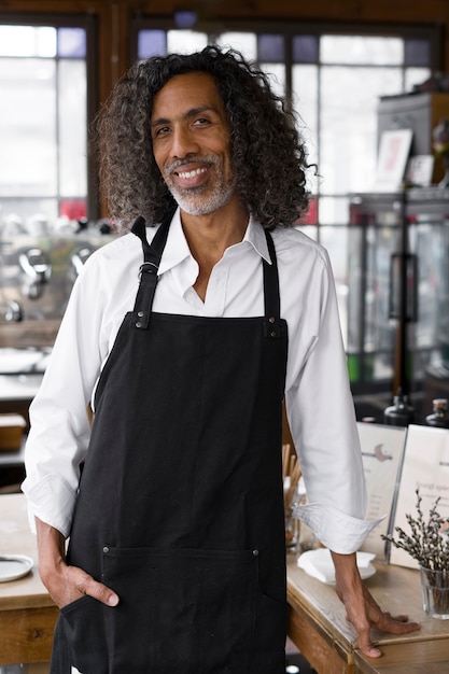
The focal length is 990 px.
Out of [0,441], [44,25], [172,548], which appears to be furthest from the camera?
[44,25]

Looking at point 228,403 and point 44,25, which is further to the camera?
point 44,25

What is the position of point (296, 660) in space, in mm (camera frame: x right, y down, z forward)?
(199, 893, 2742)

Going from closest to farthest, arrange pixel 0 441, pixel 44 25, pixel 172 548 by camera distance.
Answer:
pixel 172 548, pixel 0 441, pixel 44 25

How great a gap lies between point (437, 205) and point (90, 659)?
4206 mm

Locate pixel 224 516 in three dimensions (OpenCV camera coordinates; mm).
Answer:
(0, 301, 1670)

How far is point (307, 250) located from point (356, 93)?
5166 mm

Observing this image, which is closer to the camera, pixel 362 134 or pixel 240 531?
pixel 240 531

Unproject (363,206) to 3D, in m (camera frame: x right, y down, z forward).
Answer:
(0.86, -0.81, 6.15)

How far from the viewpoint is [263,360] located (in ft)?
5.56

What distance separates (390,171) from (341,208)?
0.86 metres

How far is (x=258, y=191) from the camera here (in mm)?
1839

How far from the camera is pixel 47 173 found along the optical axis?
21.0 ft

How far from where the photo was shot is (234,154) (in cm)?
182

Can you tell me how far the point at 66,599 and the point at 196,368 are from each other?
465 mm

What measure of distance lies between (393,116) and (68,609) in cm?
493

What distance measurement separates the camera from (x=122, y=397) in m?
1.69

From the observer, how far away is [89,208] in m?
6.43

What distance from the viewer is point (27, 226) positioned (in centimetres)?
529

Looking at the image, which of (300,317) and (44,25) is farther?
(44,25)

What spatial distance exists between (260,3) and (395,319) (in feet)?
7.54

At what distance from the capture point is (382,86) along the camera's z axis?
6.72 metres

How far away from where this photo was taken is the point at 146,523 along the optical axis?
1665 mm
